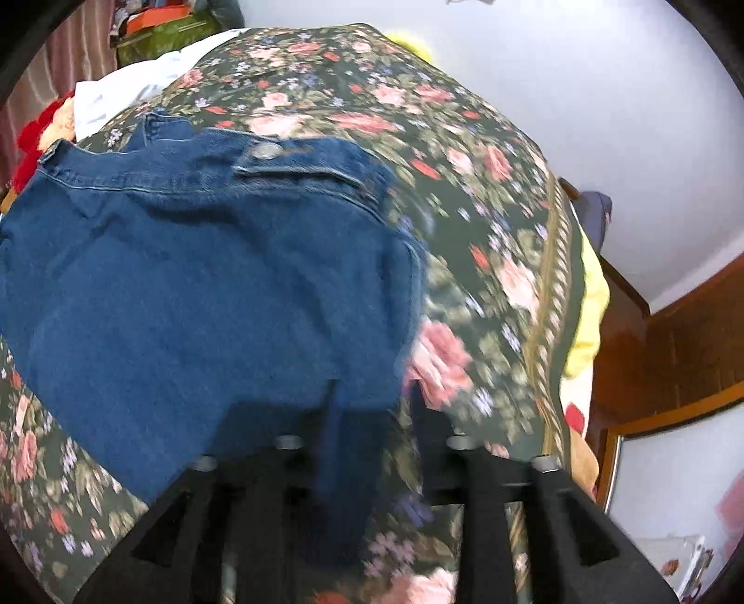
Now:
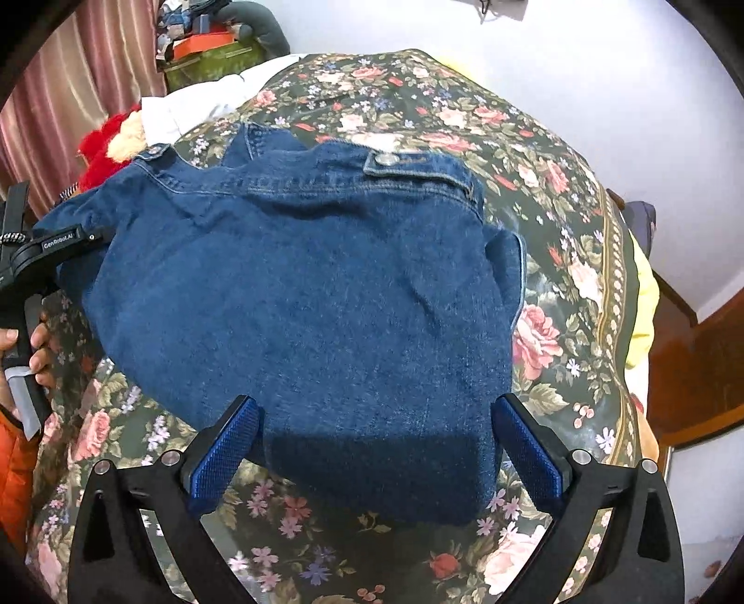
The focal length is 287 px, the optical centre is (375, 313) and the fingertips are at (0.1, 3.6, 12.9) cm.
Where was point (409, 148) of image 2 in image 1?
[310, 132]
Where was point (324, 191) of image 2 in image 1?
[196, 194]
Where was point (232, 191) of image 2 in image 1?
[119, 188]
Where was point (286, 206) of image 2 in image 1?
[163, 210]
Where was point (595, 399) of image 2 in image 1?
[511, 440]
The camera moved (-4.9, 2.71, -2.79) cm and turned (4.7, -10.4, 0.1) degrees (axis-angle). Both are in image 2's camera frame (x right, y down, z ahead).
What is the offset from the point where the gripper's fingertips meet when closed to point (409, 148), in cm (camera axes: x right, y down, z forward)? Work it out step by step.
In image 1: (310, 132)
Lens distortion: too large to triangulate
Depth by eye ≈ 23.9 cm
Right of the camera ≈ 3.3 cm
Down from the camera ≈ -15.7 cm
Offset = (right, down, depth) − fingertips = (3.3, -15.7, 23.9) − (0.1, 3.6, 12.9) = (3.2, -19.3, 11.0) cm
If I closed now, would that point be between the fingertips? no
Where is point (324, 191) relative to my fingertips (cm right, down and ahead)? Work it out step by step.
In image 1: (196, 194)
Lens distortion: too large to triangulate
Depth by eye ≈ 18.9 cm
Right of the camera ≈ -3.6 cm
Down from the camera ≈ -8.7 cm
Offset = (right, down, depth) − fingertips = (-3.6, -8.7, 18.9) − (0.1, 3.6, 12.9) = (-3.7, -12.3, 6.0) cm
If I closed now, would that point be between the fingertips? no
